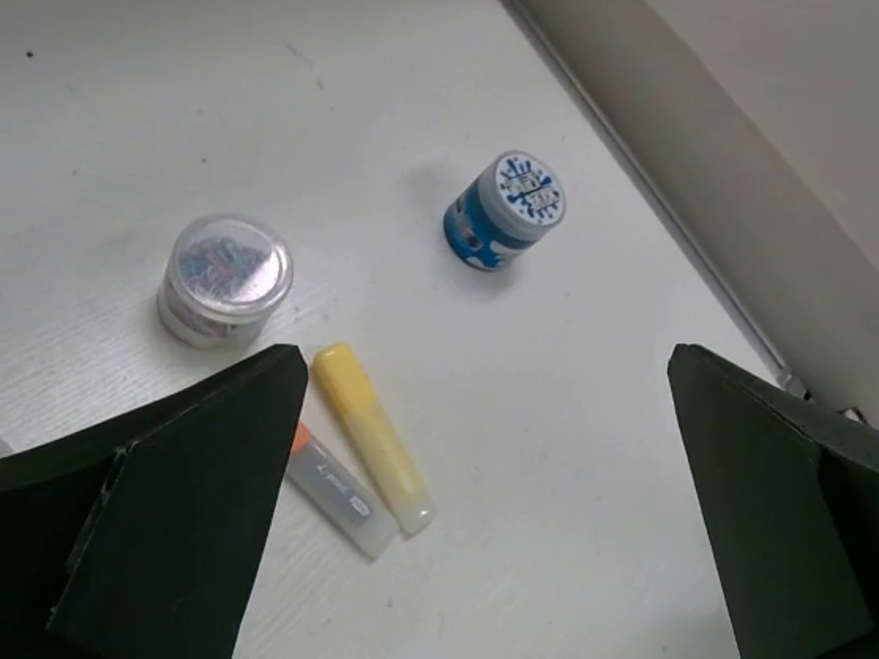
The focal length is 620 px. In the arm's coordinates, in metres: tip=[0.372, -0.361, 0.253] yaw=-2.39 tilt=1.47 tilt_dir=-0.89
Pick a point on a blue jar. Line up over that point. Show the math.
Blue jar: at (513, 202)
Where the gripper would land: (254, 523)
Gap right in the image ≈ 0.110 m
Gap up in the image ≈ 0.207 m
Image right, in the arm's axes = (cos(yaw), sin(yaw)) = (cos(-2.39), sin(-2.39)) = (-0.731, -0.683)
Image up, in the arm's axes = (-sin(yaw), cos(yaw)) = (0.683, -0.731)
Move = gap right × image right + gap up × image up = 0.110 × (-0.731, -0.683) + 0.207 × (0.683, -0.731) = (0.061, -0.226) m
Target = tip + move = (0.372, -0.361) + (0.061, -0.226) = (0.433, -0.587) m
Distance to move = √(0.061² + (-0.226)²) = 0.234 m
Lined up to begin with (within 0.02 m)? 0.234 ≥ 0.02, so no
